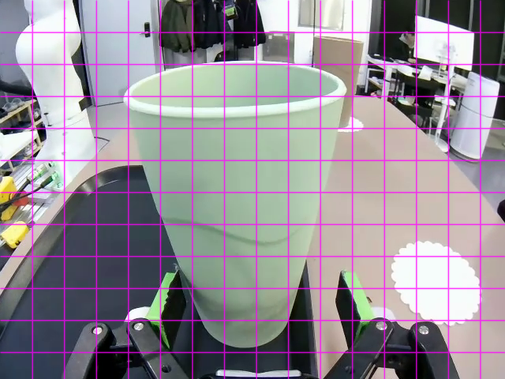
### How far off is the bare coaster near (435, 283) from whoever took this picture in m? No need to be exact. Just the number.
0.2

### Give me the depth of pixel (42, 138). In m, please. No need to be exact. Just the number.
2.5

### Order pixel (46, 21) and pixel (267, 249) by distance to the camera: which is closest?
pixel (267, 249)

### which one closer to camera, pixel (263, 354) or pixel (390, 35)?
pixel (263, 354)

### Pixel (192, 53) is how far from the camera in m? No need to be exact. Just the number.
3.5

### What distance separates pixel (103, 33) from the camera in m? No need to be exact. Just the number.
3.1

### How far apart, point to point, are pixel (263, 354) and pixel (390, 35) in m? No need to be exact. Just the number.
4.3

